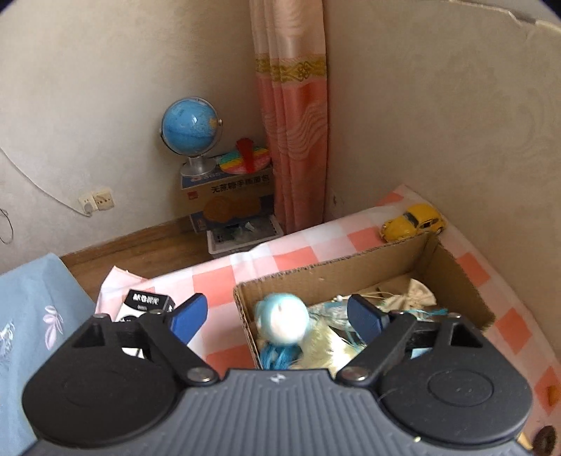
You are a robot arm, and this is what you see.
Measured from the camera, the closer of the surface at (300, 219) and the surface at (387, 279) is the surface at (387, 279).
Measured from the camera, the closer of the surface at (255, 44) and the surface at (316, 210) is the surface at (255, 44).
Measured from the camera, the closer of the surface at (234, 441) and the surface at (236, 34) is the surface at (234, 441).
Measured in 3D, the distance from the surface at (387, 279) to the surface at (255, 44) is 70.7 centimeters.
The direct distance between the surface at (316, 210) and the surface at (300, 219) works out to 6.3 centimeters.
